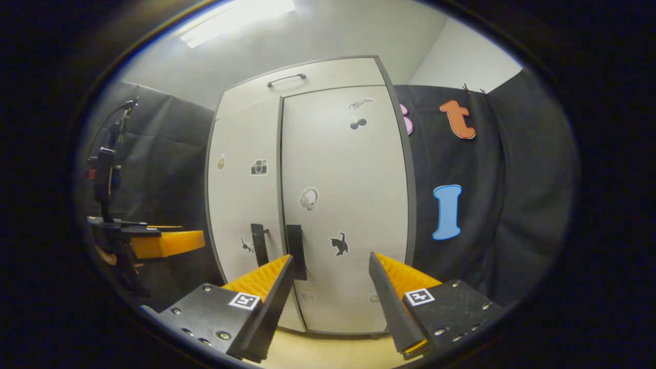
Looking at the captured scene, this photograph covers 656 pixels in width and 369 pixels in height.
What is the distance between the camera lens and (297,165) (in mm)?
334

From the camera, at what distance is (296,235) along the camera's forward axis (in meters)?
0.321

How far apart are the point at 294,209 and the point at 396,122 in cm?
29.4

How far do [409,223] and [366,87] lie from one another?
35.2cm

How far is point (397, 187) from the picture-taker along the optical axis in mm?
290

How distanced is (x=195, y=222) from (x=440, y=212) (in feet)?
4.120

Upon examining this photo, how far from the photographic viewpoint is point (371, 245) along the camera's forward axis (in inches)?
11.61

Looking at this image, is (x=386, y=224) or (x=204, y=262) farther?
(x=204, y=262)

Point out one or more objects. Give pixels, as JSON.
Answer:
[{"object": "cable", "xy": [98, 129]}]

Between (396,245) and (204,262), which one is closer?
(396,245)

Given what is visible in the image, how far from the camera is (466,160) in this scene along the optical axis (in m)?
0.576

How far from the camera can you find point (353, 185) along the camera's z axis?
30.8cm

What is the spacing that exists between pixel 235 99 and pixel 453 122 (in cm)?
97.2

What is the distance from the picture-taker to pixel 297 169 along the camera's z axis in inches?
13.14

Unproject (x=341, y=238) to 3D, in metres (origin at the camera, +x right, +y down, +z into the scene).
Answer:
(0.025, 0.110, 0.308)

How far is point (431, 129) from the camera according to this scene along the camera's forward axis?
0.662 meters

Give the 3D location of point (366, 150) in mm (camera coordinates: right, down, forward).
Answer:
(72, -82, 306)
